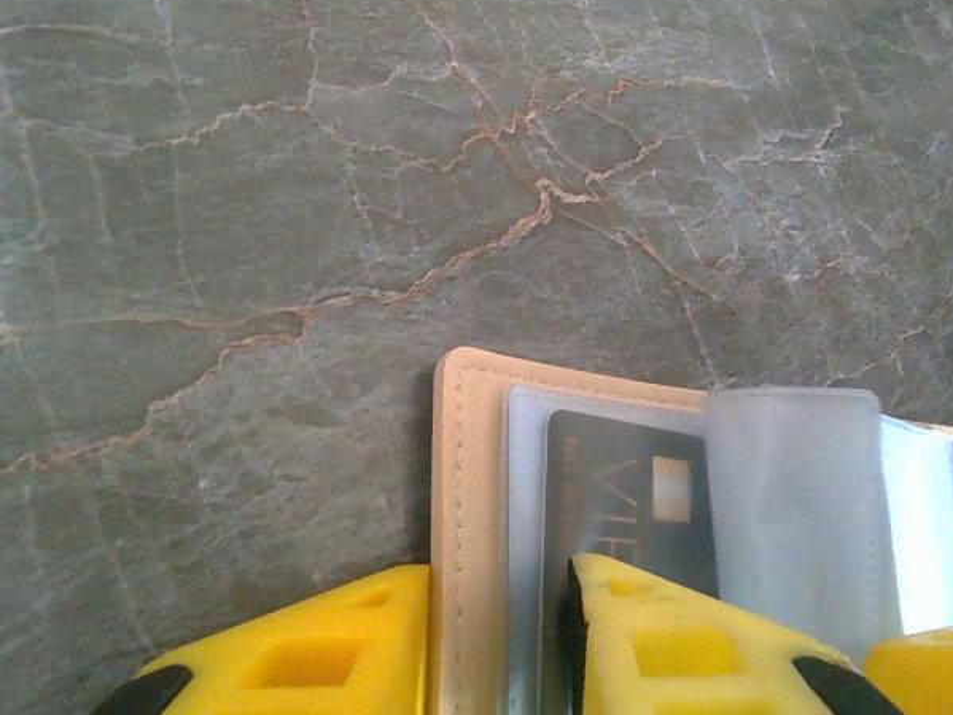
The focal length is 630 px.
(1) As pictured, is the dark card @ <629, 502> to the left or the right of the gripper fingers?
Solution: right
(2) For the dark card @ <629, 502>, the stationary target, which direction must the card holder @ <470, 502> be moved horizontally in the image?
Solution: right
